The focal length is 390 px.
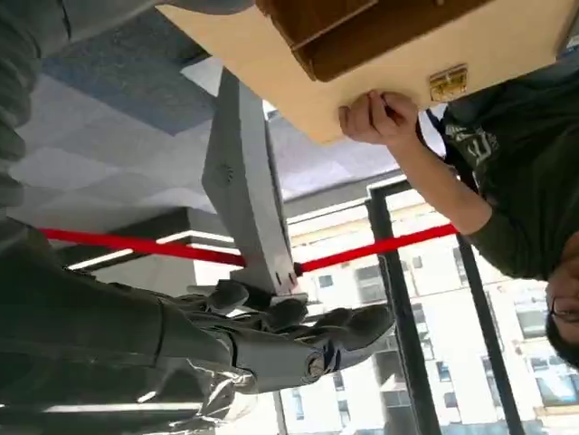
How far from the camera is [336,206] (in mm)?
3582

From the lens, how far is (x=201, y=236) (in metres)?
3.33

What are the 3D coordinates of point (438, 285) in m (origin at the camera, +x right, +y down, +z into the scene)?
(1.222, 0.562, 3.208)

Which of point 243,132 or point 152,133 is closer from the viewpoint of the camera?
point 243,132

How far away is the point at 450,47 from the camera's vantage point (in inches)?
20.13

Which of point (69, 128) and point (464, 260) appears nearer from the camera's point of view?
point (69, 128)

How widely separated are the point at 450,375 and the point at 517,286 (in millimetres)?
855

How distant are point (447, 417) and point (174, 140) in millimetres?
2786

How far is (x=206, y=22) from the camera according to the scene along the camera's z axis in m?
0.39

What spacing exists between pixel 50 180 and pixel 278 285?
1814 mm

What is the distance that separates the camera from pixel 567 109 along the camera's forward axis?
837mm

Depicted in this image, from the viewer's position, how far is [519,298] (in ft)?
9.70

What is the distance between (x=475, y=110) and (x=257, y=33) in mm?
661

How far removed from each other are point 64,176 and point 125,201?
60.9 cm

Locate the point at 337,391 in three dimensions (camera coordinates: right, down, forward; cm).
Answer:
(42.6, 153.5, 342.6)

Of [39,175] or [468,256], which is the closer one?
[39,175]

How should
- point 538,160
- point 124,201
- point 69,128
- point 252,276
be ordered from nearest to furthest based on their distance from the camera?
point 538,160, point 252,276, point 69,128, point 124,201

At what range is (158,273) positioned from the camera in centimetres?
325.7

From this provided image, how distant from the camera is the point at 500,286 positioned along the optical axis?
9.904 ft

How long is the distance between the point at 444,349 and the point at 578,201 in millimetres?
2583

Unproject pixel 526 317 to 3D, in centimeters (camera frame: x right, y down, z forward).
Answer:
(177.2, 75.0, 291.0)

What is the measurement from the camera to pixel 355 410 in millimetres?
3343

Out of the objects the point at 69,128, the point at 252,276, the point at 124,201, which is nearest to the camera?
the point at 252,276
